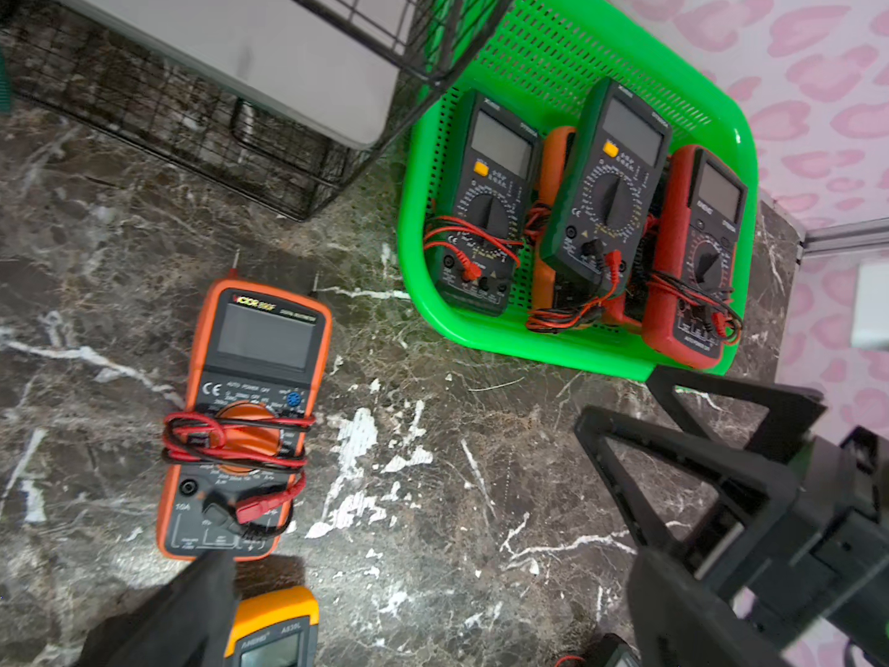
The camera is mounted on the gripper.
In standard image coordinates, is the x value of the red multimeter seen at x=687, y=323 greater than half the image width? Yes
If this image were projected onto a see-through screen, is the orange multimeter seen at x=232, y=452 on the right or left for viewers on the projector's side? Left
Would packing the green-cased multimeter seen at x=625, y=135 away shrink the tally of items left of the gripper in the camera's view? No
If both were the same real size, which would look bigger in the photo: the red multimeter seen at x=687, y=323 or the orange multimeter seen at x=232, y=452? The orange multimeter
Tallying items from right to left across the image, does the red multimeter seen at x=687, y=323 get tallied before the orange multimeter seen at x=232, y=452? Yes
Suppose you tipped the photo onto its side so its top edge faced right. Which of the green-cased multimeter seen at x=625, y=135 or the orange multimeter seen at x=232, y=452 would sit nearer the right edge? The green-cased multimeter
